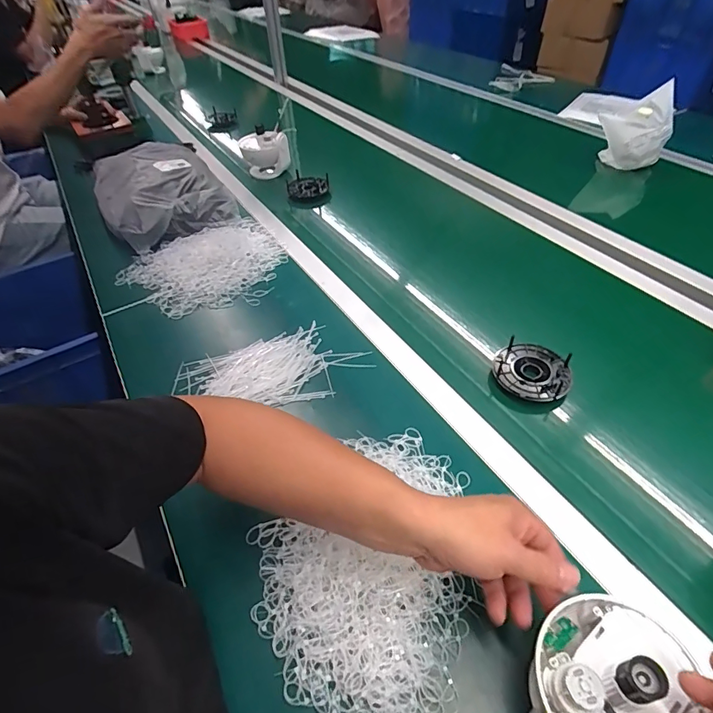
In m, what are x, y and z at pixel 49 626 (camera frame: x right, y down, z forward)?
(-0.151, 0.133, 0.212)

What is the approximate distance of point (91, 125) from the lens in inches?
48.97

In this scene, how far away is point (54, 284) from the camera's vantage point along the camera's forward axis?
1.222 metres

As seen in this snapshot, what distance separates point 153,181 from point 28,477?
85.2 cm

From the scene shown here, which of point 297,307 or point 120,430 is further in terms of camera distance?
point 297,307

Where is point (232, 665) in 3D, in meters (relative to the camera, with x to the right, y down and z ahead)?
(-0.111, 0.276, 0.386)

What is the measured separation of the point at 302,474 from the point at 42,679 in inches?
7.69

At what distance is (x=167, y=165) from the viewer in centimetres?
96.4

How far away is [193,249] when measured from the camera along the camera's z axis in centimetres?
84.8

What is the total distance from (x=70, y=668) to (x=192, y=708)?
126 mm

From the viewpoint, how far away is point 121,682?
24.5cm

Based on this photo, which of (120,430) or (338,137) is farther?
(338,137)

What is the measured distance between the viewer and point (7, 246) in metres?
1.222

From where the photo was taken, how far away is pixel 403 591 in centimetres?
39.9

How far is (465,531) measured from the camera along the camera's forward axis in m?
0.330

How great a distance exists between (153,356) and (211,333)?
9.6 centimetres

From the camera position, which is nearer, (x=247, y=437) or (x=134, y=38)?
(x=247, y=437)

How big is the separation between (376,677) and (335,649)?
41 millimetres

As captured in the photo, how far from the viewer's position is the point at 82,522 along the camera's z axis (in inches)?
9.88

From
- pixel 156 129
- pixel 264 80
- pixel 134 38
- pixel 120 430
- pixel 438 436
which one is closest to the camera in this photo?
pixel 120 430

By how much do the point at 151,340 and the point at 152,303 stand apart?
0.102m

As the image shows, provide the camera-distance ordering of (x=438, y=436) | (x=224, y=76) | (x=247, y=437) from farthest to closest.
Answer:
(x=224, y=76) → (x=438, y=436) → (x=247, y=437)

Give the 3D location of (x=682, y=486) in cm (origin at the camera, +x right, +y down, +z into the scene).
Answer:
(59.0, 23.6, 78.2)
